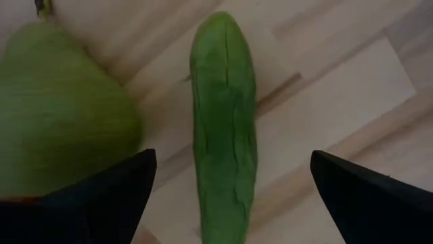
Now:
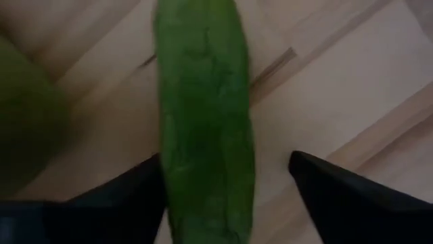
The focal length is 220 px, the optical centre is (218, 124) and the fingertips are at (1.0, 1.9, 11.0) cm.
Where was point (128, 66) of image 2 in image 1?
[174, 78]
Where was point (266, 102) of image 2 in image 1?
[275, 111]
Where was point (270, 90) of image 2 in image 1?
[280, 102]
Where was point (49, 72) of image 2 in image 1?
[120, 79]
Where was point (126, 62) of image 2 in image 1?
[173, 76]
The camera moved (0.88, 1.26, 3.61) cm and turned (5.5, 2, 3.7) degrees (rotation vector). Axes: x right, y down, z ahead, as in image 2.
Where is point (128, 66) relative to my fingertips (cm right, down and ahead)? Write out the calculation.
Match in image 1: (174, 78)
Lens distortion: small
With the camera's turn undone = (174, 78) rotated by (-5.5, -2, -3.7) degrees = (164, 103)
Parallax in y = 103 − 66 = 37 px
Pixels from centre = 103 − 124 = -21 px
Depth = (focal length × move down − pixels from centre × move ahead) / parallax = (220 × 1.26 − (-21) × 3.61) / 37 = (277.2 − (-75.81)) / 37 = 353.01 / 37 = 9.5 cm
Right of the camera = (x − centre x) × depth / focal length = (128 − 218) × 9.5 / 220 = -3.9 cm
Down from the camera = (y − centre y) × depth / focal length = (66 − 124) × 9.5 / 220 = -2.5 cm
Offset = (right, down, depth) − fingertips = (-3.9, -2.5, 9.5) − (1.0, 1.9, 11.0) = (-4.9, -4.4, -1.5) cm
Would the fingertips close on that exact spot? no
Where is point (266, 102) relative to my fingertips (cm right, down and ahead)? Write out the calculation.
Match in image 1: (275, 111)
Lens distortion: small
With the camera's turn undone = (275, 111) rotated by (-5.5, -2, -3.7) degrees = (267, 129)
Parallax in y = 129 − 102 = 27 px
Pixels from centre = 129 − 124 = 5 px
Depth = (focal length × move down − pixels from centre × move ahead) / parallax = (220 × 1.26 − 5 × 3.61) / 27 = (277.2 − 18.05) / 27 = 259.15 / 27 = 9.6 cm
Right of the camera = (x − centre x) × depth / focal length = (266 − 218) × 9.6 / 220 = 2.1 cm
Down from the camera = (y − centre y) × depth / focal length = (102 − 124) × 9.6 / 220 = -1.0 cm
Offset = (right, down, depth) − fingertips = (2.1, -1.0, 9.6) − (1.0, 1.9, 11.0) = (1.1, -2.9, -1.4) cm
Would the fingertips close on that exact spot? no
